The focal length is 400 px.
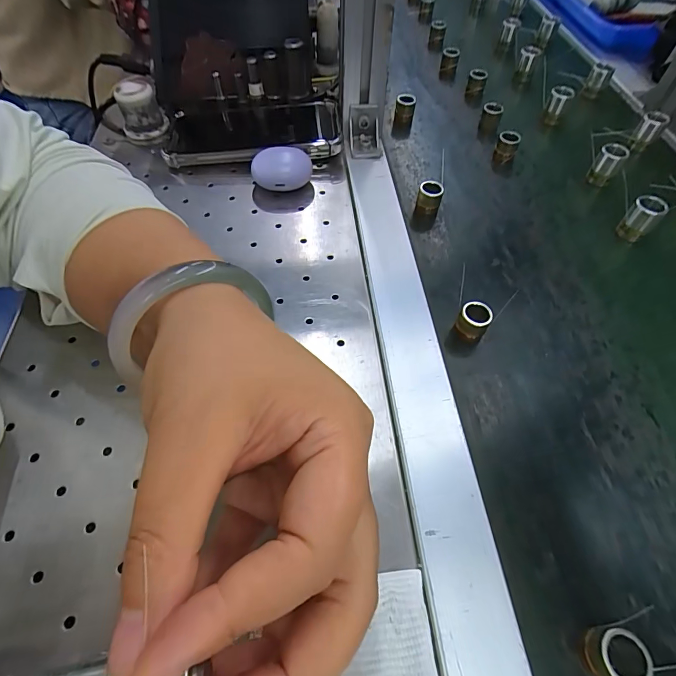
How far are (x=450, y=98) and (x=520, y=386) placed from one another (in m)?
0.375

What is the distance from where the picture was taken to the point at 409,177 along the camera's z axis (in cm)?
38.3

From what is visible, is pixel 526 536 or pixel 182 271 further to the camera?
pixel 526 536

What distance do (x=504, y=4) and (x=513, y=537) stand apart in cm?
77.7

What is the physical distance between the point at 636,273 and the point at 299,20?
16.24 inches

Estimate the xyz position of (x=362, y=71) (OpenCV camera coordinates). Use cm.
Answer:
(2.3, -24.9, 37.3)

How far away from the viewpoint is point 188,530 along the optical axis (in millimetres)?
105

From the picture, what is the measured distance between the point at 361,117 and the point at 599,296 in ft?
0.865

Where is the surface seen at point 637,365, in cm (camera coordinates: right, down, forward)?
(20.4, 1.9, 27.1)

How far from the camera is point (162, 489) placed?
0.107 meters

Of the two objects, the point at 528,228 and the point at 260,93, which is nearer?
the point at 528,228

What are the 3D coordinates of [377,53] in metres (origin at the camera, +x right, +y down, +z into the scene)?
(0.035, -0.257, 0.360)

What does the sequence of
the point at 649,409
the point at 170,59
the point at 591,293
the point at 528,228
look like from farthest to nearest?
the point at 170,59 → the point at 528,228 → the point at 591,293 → the point at 649,409

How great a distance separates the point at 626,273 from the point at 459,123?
0.779 ft

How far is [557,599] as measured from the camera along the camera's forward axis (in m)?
0.194

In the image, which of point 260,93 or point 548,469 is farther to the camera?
point 260,93

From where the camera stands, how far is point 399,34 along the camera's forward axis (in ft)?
1.826

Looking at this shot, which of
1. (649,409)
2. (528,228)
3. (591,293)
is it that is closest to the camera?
(649,409)

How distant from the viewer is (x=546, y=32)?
0.520 metres

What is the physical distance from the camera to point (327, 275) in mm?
303

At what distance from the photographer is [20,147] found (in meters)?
0.216

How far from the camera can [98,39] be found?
1.828ft

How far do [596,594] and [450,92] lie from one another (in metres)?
0.504
